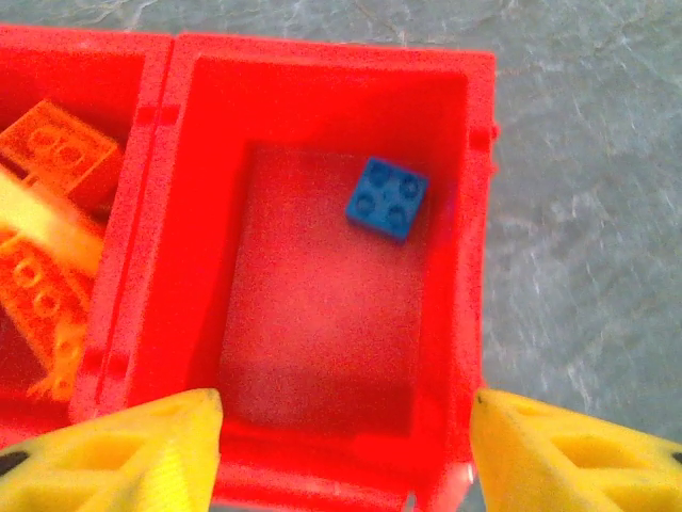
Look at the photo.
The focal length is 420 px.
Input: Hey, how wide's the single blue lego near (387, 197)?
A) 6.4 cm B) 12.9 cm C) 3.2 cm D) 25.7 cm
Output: C
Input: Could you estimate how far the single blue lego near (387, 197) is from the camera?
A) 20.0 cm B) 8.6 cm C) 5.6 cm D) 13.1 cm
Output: A
